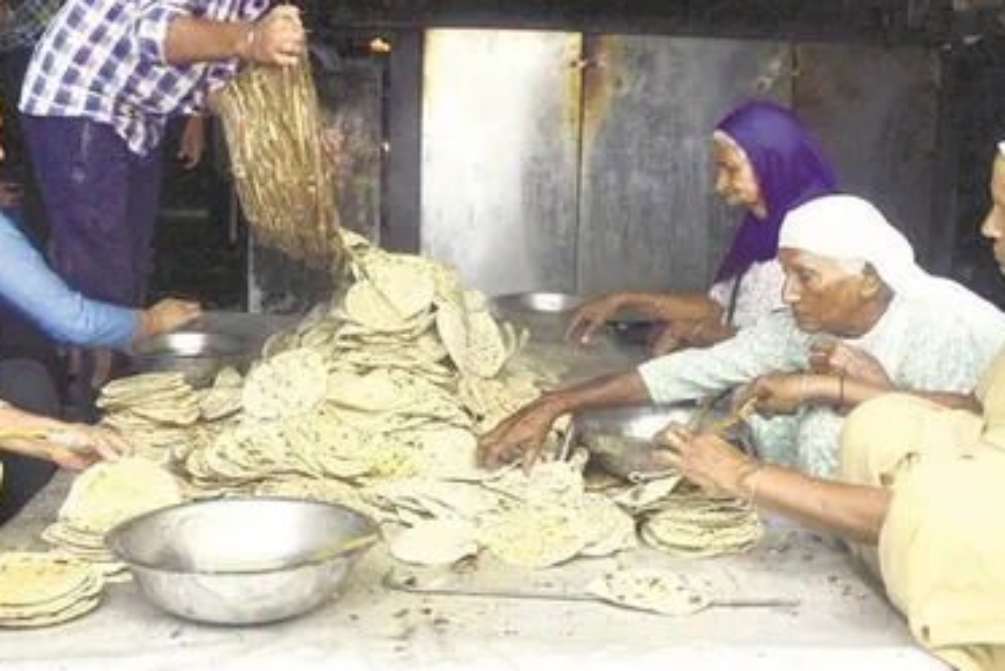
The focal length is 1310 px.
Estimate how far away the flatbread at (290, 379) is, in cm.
305.7
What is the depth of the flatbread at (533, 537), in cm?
239.3
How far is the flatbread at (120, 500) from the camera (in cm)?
246.3
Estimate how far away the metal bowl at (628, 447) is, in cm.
298.2
